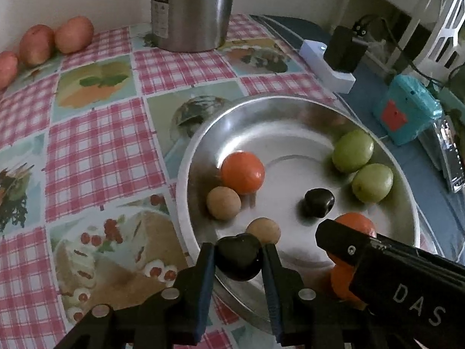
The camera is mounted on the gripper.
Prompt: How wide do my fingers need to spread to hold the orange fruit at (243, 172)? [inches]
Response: Just about 1.4 inches.

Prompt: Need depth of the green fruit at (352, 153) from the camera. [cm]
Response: 21.1 centimeters.

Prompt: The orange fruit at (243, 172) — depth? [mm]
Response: Roughly 179 millimeters.

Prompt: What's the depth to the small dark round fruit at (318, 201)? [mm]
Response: Maybe 189 millimeters.

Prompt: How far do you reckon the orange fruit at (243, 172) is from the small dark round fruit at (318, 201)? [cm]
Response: It comes to 7.0 centimeters.

